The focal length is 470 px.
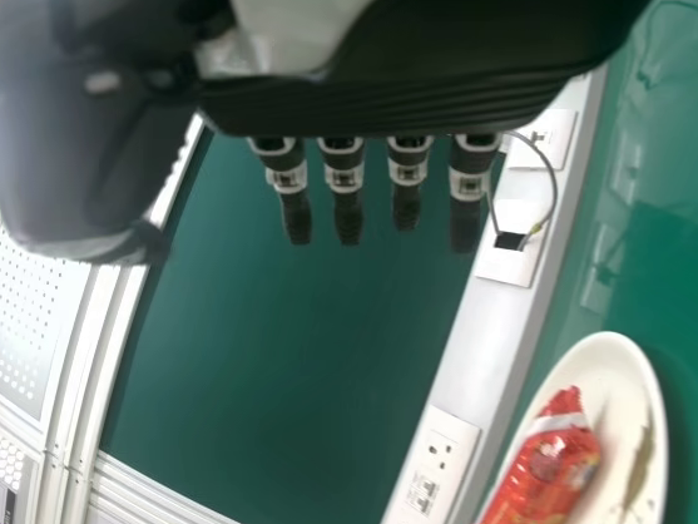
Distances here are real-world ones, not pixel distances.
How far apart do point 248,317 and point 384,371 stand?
22.1 centimetres

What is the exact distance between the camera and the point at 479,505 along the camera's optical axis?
515 mm

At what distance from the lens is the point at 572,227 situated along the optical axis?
21.43 inches

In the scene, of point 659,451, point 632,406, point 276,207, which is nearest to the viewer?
point 659,451

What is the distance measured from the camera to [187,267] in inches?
28.94

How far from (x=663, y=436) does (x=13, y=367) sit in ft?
3.401

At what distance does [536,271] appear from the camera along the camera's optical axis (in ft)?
1.779

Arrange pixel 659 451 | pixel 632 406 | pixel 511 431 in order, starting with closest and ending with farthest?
pixel 659 451 → pixel 632 406 → pixel 511 431

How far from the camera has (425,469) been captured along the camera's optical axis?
0.571 meters

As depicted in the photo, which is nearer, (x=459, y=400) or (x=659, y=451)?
(x=659, y=451)

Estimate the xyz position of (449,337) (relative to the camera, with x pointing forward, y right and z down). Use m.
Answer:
(0.636, 0.139, 0.106)

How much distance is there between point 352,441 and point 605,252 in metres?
0.433

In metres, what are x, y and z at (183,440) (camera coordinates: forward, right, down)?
(0.705, -0.269, 0.289)

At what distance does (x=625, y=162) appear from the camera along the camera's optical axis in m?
0.420

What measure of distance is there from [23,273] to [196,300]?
1.367ft

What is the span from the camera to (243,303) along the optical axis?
0.709 meters

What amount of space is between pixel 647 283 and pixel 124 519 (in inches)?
34.19

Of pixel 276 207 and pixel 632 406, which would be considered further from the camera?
pixel 276 207

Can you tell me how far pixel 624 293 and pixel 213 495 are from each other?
658 millimetres

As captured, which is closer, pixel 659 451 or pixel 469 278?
pixel 659 451

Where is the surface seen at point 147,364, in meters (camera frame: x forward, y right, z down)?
(0.734, -0.337, 0.170)

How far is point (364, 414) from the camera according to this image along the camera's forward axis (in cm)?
64.9

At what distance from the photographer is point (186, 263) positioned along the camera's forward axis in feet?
2.415
